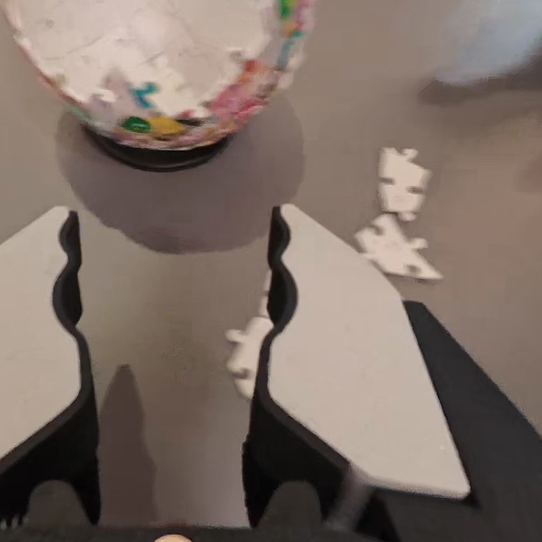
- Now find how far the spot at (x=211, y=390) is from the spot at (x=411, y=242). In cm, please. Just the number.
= 12.8
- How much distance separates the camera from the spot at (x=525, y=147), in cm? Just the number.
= 30.1
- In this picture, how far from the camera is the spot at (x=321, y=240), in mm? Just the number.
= 113
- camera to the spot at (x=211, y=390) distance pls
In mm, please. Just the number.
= 208
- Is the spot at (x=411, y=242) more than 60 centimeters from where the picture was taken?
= No.
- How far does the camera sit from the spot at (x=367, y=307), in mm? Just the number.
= 95
